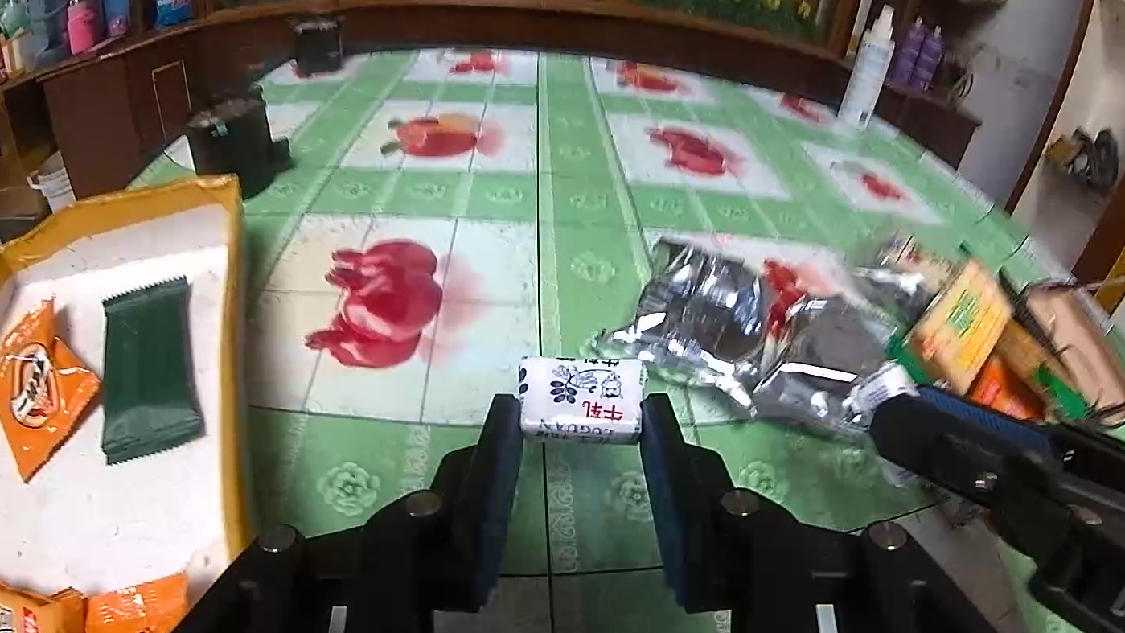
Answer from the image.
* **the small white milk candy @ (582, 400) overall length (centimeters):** 3.1
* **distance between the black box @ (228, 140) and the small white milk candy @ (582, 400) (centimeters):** 26.8
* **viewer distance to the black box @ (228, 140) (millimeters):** 235
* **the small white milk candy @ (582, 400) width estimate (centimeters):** 2.1
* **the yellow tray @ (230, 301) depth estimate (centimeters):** 14.6
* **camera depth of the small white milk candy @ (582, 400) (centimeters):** 12.1
